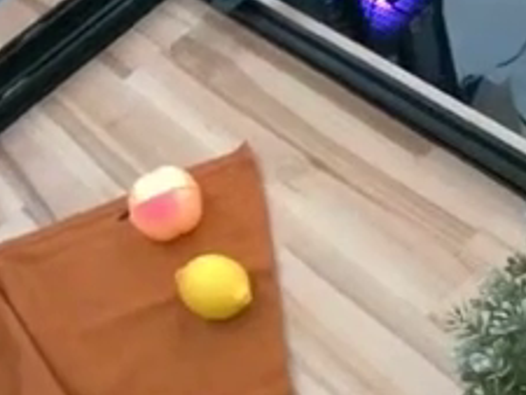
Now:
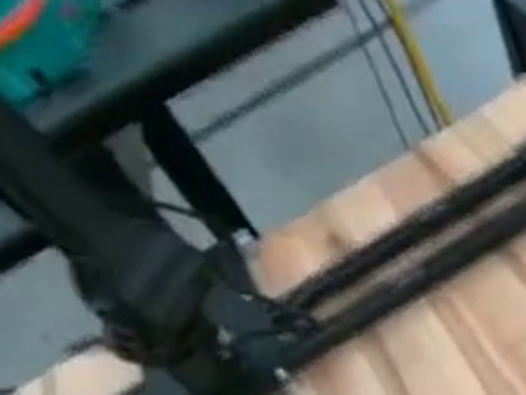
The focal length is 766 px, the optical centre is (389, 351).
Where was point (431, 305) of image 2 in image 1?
[42, 109]
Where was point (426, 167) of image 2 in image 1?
[25, 2]
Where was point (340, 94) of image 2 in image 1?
hidden
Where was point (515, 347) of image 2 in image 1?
[116, 123]
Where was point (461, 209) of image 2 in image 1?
[57, 25]
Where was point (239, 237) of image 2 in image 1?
out of view
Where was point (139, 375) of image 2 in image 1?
out of view
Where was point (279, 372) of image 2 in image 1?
out of view
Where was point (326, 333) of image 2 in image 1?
out of view
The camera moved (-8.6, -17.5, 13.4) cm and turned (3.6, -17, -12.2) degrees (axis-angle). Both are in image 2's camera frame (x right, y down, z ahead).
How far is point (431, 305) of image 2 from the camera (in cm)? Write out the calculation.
In image 1: (42, 109)
Lens distortion: small
Without the rotation = (42, 109) rotated by (-3.6, 17, 12.2) degrees = (339, 138)
Disparity in y = 138 - 305 = -167 px
Pixels from centre = 138 - 351 = -213 px
Depth = (focal length * move down - pixels from centre * move ahead) / disparity = (766 * (-17.5) - (-213) * 13.4) / (-167) = (-13405 - (-2854.2)) / (-167) = -10550.8 / (-167) = 63.2 cm
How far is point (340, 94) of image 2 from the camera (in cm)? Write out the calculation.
In image 1: hidden, so can't triangulate
Depth ~ 249.8 cm
